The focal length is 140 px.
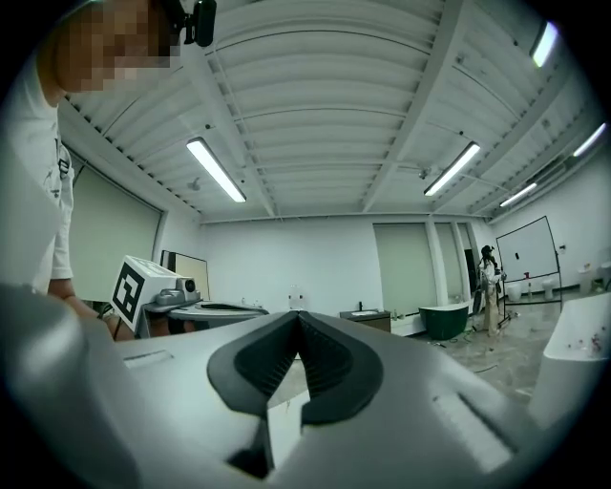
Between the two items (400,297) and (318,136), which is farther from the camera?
(400,297)

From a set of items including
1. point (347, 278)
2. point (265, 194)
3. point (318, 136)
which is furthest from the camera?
point (347, 278)

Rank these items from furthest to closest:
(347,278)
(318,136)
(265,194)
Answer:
(347,278) → (265,194) → (318,136)

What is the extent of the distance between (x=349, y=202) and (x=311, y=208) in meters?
0.852

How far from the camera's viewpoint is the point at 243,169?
170.4cm

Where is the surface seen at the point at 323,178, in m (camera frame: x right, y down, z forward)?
(0.317, -1.051, 2.260)

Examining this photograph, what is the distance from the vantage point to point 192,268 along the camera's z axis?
2.577 meters

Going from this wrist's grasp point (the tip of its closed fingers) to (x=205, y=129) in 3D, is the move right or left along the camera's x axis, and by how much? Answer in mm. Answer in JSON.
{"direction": "left", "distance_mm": 1146}

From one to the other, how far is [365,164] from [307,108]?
1197 mm

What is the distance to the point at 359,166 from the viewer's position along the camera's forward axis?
1992 millimetres

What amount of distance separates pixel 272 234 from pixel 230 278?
4.506 ft

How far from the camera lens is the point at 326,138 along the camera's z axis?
1.541 meters

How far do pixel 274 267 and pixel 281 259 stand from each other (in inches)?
9.04

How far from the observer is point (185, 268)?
2.390 meters

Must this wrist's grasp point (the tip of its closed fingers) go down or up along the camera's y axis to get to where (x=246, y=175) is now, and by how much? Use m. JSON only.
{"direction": "up", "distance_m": 0.981}

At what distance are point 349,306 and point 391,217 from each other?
7.536 ft

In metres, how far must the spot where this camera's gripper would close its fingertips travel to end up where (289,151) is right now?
2.055

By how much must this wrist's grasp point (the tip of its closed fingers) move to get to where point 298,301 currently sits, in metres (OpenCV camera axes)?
(-0.096, 1.042, 2.423)

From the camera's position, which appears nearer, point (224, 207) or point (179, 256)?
point (179, 256)

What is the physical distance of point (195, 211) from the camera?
3.019m

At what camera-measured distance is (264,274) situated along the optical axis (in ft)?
9.668

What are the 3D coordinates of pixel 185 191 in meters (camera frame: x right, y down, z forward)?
(-2.330, -0.989, 2.292)

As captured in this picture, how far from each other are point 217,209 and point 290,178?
81.27 inches

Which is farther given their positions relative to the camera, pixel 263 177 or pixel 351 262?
pixel 351 262

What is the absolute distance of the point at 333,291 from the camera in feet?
9.025

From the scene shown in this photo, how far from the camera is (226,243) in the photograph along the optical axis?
3.214m

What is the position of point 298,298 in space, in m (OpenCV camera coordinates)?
(-0.103, 1.042, 2.540)
